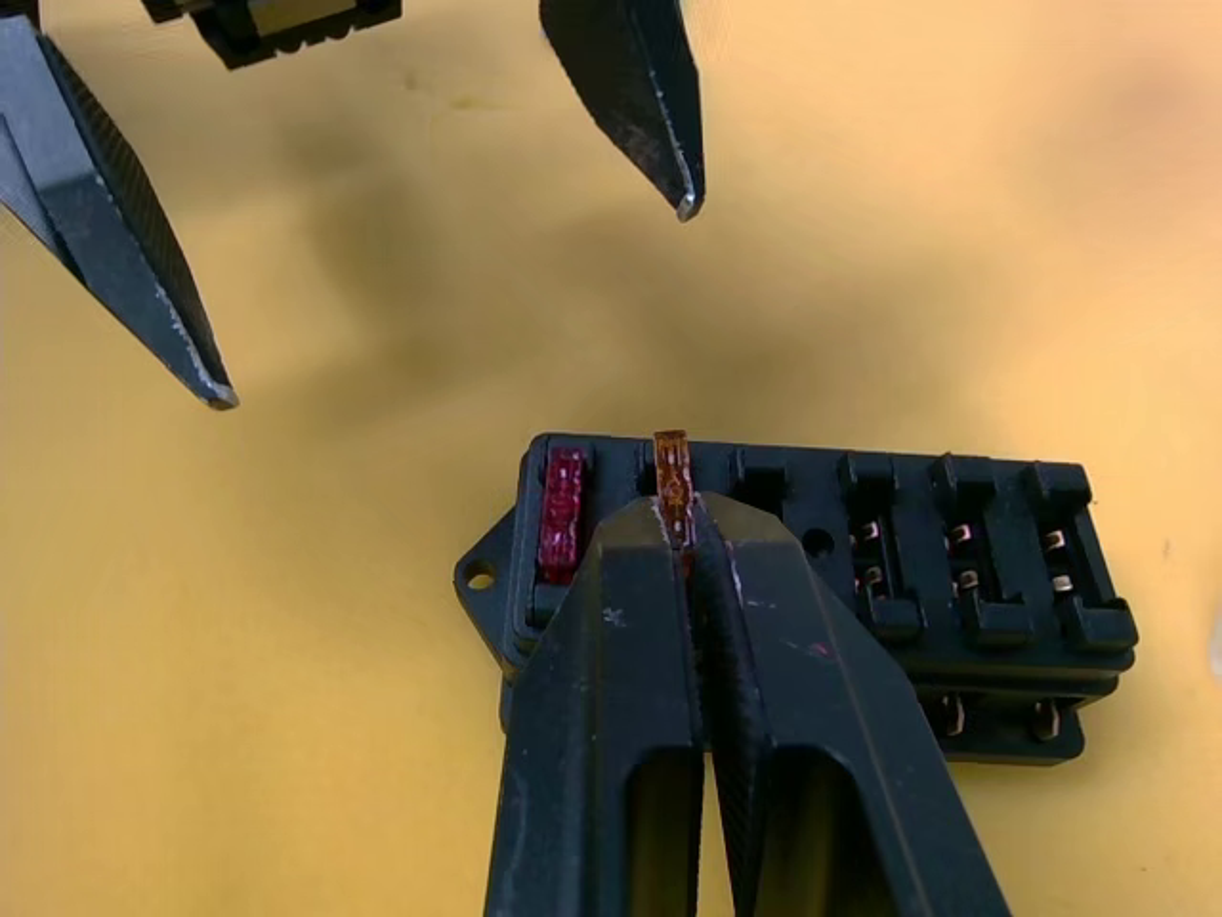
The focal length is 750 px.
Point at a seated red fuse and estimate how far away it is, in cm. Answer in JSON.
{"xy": [564, 512], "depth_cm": 11.6}
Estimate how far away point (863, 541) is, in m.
0.122
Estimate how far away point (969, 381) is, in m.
0.167
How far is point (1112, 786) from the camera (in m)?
0.122
